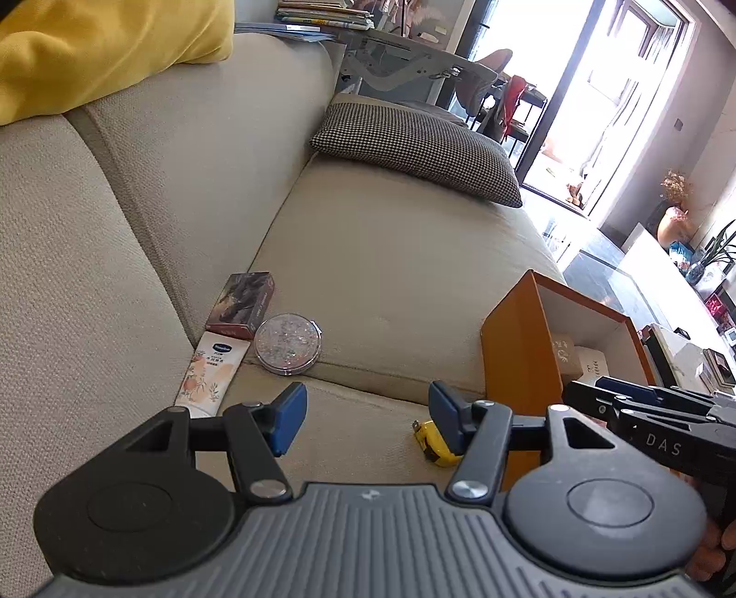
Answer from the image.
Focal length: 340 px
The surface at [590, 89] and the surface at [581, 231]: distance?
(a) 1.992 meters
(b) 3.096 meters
(a)
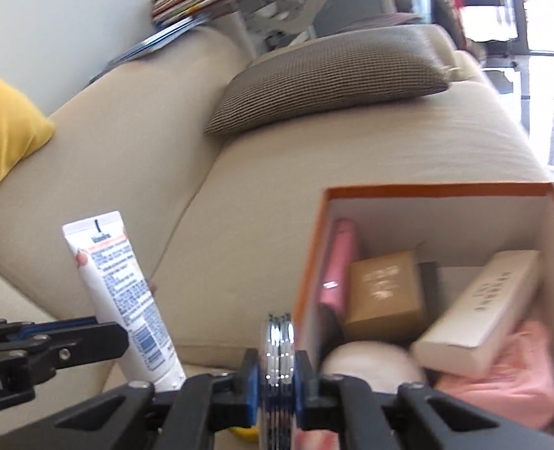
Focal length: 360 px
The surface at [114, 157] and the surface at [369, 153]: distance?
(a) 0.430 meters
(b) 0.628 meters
(a)
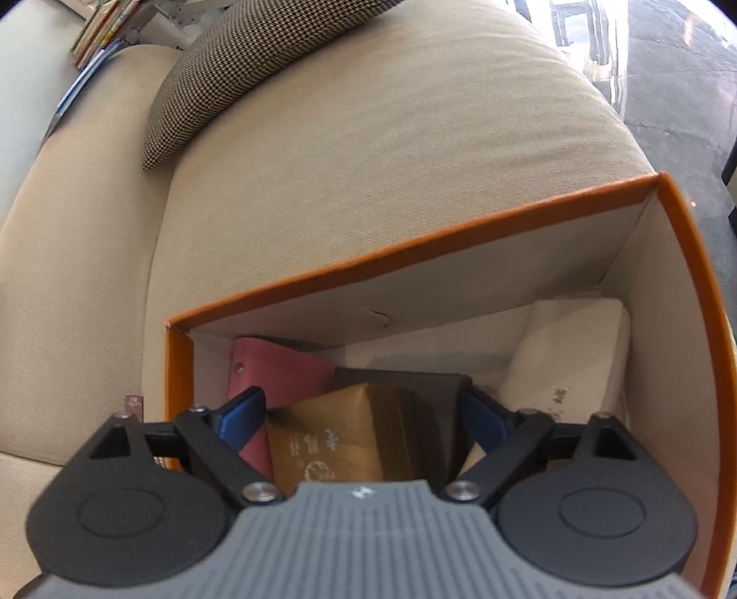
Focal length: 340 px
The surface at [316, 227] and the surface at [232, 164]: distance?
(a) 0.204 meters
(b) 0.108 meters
(a)
